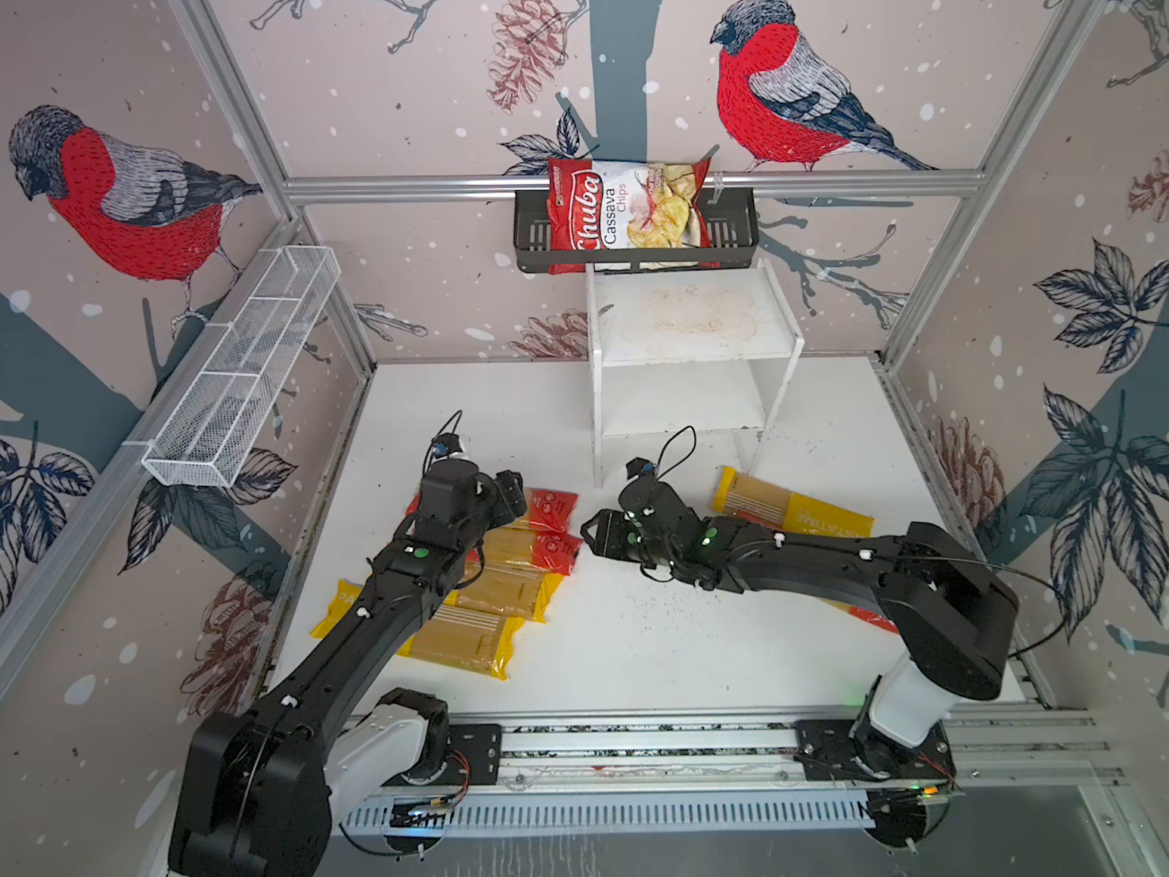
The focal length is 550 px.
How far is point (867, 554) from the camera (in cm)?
51.0
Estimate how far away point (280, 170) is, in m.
0.923
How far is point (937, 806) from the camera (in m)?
0.708
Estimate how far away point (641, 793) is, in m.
0.723
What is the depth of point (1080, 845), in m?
0.699
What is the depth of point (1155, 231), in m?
0.660
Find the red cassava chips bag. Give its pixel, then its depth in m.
(590, 203), 0.881 m
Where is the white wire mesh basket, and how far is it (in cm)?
(202, 439), 71.0 cm
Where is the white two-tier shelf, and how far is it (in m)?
(674, 355), 0.778 m
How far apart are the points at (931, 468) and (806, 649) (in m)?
0.493
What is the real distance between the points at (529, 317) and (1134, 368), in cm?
97.8
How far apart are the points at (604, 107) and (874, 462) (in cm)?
80.7
